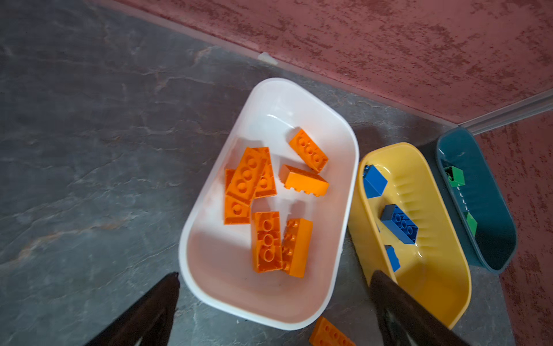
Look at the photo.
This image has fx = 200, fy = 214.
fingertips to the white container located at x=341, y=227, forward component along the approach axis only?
0.116 m
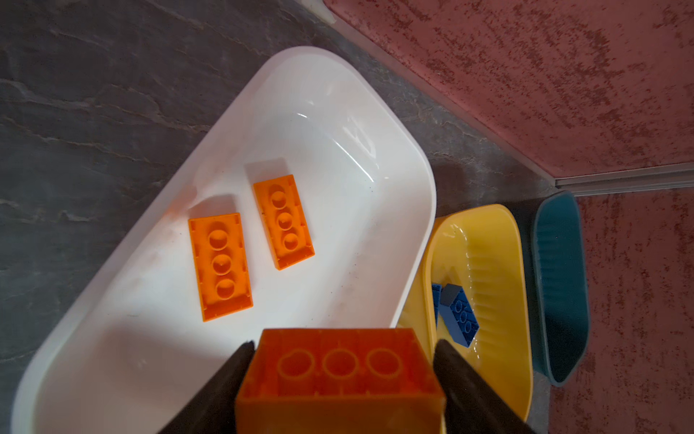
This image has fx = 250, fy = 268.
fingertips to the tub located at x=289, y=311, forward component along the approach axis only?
0.088 m
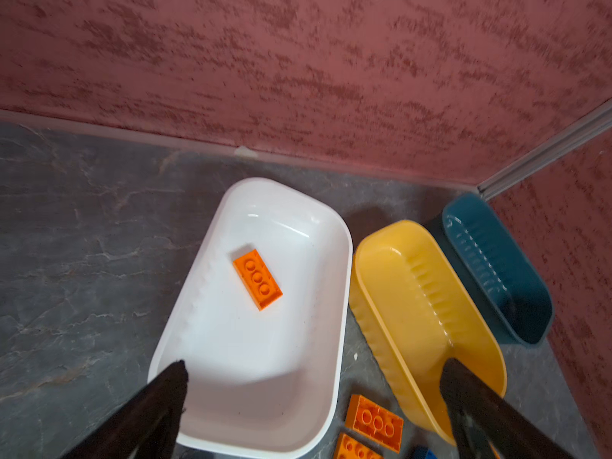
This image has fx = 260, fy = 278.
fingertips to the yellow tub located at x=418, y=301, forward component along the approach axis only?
0.255 m
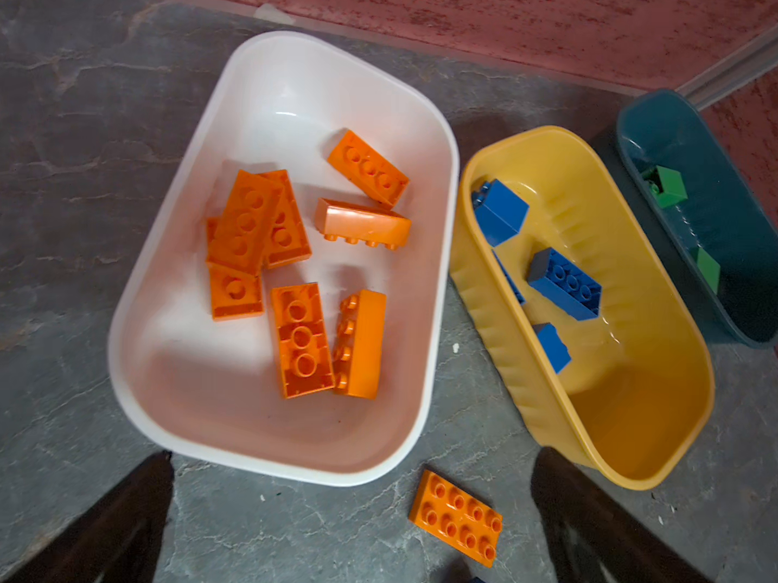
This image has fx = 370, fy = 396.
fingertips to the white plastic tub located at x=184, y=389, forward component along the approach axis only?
0.103 m
